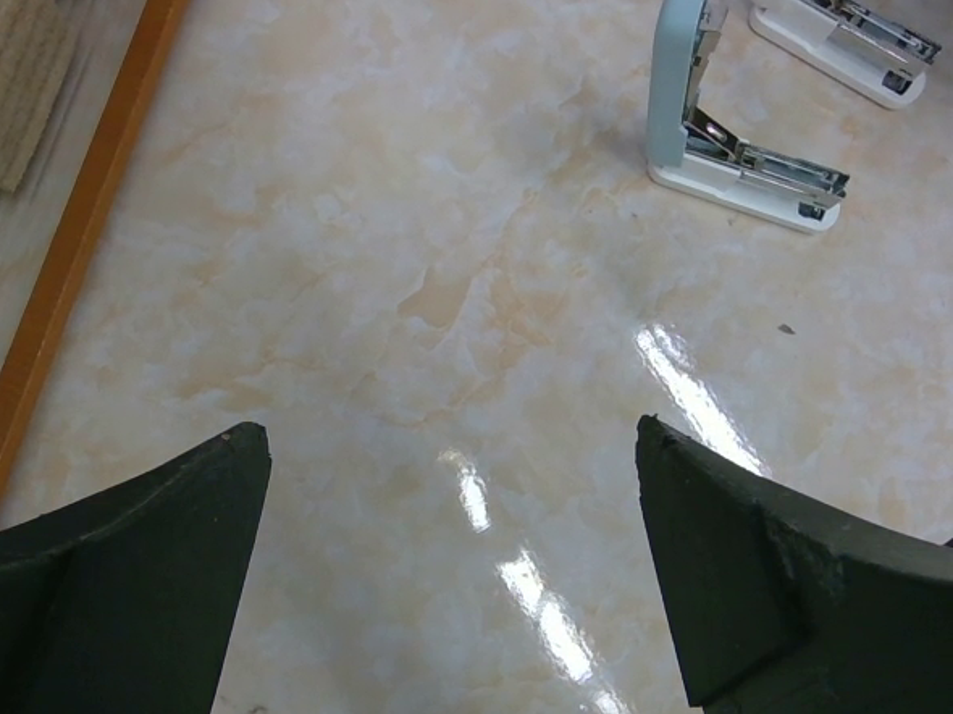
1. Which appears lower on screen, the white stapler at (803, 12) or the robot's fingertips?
The robot's fingertips.
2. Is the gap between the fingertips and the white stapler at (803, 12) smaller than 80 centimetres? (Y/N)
Y.
